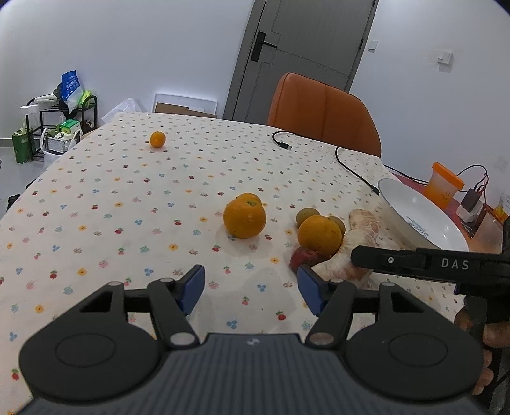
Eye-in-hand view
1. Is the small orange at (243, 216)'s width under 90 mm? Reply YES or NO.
YES
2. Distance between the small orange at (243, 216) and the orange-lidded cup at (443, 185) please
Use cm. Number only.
50.9
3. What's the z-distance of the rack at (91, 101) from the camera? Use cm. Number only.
124.6
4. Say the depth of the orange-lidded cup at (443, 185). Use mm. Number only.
421
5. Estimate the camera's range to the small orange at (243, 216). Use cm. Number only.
20.0
